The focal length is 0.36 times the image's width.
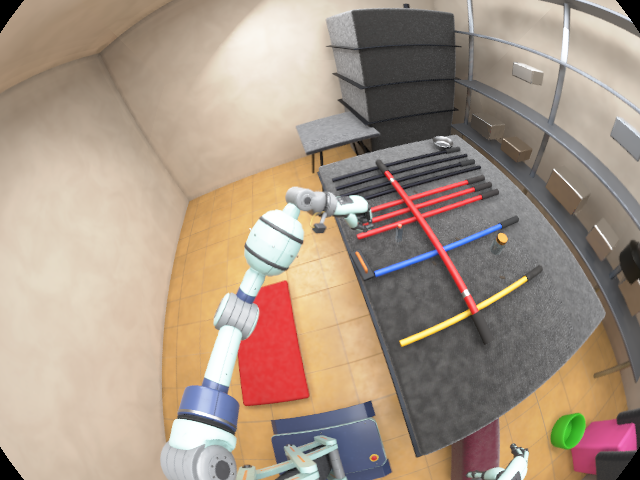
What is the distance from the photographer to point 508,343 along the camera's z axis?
0.625 m

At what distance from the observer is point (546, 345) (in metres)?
0.547

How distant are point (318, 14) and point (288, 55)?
0.605 m

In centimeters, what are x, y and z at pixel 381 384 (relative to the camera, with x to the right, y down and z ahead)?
(39.7, 93.3, 124.5)

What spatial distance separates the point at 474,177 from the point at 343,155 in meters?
1.962

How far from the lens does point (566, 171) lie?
36.11 inches

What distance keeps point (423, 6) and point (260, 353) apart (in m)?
4.054

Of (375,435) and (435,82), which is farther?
(435,82)

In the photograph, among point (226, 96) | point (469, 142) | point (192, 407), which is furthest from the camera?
point (469, 142)

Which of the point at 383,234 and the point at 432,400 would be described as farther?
the point at 383,234

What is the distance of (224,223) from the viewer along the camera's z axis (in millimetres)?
2534

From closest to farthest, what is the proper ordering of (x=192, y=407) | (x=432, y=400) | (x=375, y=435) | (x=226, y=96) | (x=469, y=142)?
(x=192, y=407), (x=432, y=400), (x=375, y=435), (x=226, y=96), (x=469, y=142)

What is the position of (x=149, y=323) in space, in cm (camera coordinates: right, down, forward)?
(-160.0, 78.3, 164.0)

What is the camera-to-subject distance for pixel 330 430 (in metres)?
0.975

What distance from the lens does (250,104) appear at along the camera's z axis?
90.55 inches

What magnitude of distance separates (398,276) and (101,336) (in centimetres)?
205.3

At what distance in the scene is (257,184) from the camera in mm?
2864

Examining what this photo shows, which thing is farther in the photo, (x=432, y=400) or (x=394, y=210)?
(x=394, y=210)

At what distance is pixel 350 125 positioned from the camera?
2006mm

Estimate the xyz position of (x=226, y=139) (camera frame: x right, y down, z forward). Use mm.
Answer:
(-1185, -1273, 2555)

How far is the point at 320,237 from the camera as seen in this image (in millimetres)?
2095

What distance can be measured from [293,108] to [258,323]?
239.2 centimetres

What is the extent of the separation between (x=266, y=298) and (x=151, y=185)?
6.599ft
